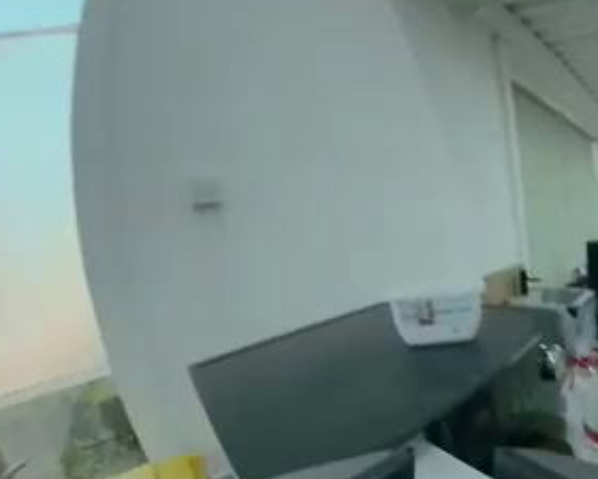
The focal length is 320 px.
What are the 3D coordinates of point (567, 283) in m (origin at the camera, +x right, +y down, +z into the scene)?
(3.086, 0.450, 2.874)

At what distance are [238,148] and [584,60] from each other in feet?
11.444

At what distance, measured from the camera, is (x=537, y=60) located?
89.72 inches

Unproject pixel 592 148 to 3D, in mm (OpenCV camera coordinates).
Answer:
(4378, -1703, 3637)

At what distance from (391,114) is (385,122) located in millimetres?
64

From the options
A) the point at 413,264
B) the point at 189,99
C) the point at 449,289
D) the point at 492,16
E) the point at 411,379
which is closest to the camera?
the point at 411,379

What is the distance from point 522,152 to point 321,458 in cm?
303.3

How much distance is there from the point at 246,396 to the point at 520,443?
426mm

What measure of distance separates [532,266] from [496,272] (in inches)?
41.83

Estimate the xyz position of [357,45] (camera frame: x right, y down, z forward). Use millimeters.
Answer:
(198, -871, 1391)

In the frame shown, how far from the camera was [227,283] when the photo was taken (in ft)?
3.605

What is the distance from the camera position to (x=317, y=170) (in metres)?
1.274

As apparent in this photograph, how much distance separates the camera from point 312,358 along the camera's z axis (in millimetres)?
576

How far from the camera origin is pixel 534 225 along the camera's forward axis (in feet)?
8.068

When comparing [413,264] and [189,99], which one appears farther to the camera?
[413,264]

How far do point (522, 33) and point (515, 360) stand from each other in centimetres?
291.8

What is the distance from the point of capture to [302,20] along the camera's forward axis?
1.263 meters

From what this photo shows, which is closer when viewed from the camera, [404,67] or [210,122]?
[210,122]

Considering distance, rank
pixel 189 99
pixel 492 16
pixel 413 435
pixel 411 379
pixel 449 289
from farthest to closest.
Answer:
pixel 492 16 → pixel 189 99 → pixel 449 289 → pixel 411 379 → pixel 413 435

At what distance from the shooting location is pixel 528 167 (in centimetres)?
246.0

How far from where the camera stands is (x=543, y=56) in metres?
2.269

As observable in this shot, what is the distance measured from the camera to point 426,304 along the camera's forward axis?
0.484 metres

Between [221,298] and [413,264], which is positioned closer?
[221,298]
